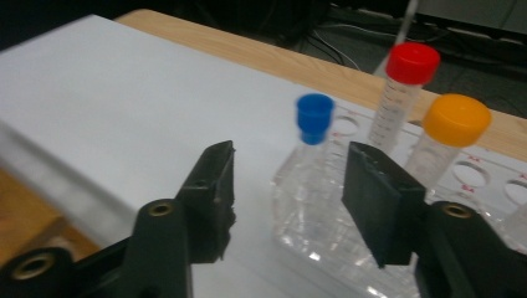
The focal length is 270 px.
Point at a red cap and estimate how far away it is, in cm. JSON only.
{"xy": [414, 58], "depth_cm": 11.9}
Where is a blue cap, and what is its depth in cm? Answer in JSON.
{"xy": [315, 104], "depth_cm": 11.6}
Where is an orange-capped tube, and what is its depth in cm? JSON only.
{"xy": [458, 117], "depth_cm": 10.2}
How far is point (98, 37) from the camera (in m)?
0.41
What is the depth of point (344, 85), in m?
0.35
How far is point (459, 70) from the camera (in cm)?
141.6
